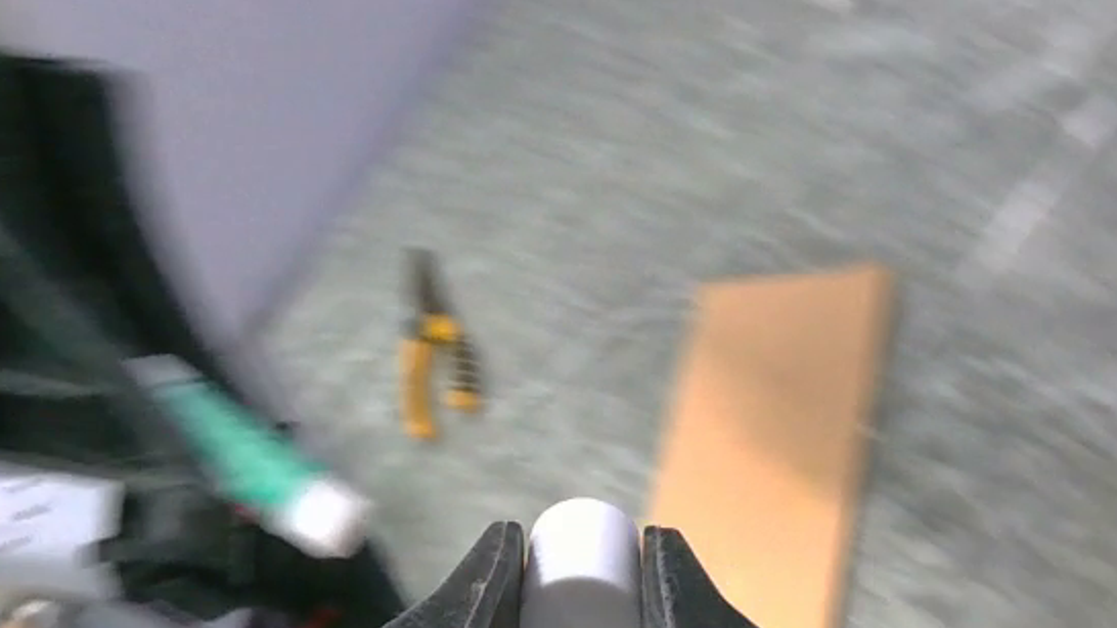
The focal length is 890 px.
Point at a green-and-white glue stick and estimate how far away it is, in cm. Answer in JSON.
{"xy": [271, 479], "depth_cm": 23.2}
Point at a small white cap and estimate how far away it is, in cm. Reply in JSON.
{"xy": [584, 549], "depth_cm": 13.5}
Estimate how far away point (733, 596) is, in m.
0.42
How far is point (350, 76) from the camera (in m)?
0.71
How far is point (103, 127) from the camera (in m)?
0.24
